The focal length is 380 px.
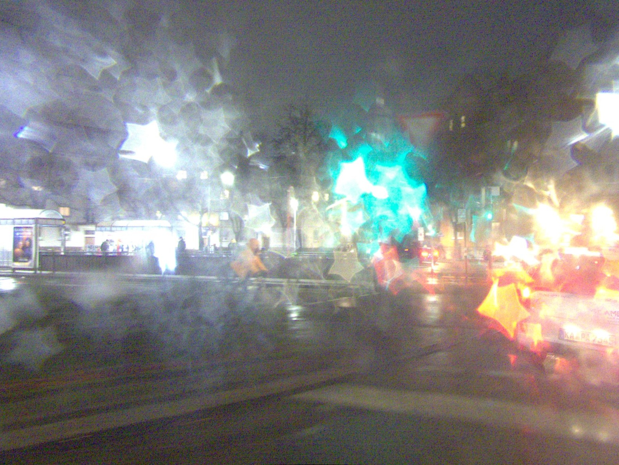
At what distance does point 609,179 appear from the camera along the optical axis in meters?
29.6

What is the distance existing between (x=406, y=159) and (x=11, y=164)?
191 ft

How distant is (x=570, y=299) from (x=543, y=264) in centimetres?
58

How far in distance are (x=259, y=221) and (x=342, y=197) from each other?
86.9 feet

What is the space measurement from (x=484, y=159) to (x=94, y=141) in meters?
52.6

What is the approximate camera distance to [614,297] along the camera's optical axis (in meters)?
3.79

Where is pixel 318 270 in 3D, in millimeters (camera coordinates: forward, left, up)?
(13664, -321, -1308)

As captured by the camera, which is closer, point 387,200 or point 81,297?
point 81,297

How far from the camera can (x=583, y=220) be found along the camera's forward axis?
98.4 ft

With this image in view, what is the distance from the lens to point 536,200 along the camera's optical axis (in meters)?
33.4

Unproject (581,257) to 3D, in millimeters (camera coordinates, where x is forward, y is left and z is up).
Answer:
(4243, -3085, -270)

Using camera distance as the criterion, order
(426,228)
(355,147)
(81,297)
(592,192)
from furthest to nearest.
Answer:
(426,228) → (592,192) → (355,147) → (81,297)

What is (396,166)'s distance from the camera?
6.54 m

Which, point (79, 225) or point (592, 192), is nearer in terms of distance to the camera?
point (592, 192)

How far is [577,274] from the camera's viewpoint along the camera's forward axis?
426 cm

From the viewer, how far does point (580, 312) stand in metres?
4.00

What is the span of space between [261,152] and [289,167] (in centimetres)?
363

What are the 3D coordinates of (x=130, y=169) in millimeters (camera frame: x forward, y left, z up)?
(56479, 26170, 8911)

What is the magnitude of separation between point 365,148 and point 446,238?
33.7 meters

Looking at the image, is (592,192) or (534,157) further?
(592,192)

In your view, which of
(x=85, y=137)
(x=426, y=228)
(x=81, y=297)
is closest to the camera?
(x=81, y=297)

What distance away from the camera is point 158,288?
15.0ft

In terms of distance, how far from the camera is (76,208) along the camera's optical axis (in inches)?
2100
